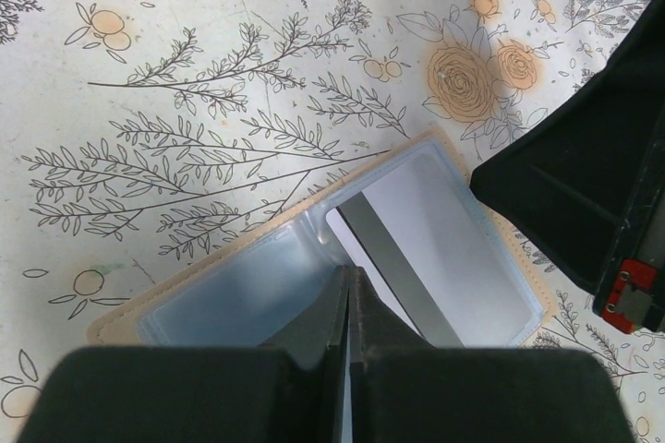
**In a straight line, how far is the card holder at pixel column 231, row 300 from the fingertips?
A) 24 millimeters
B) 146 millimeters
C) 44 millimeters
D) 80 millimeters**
C)

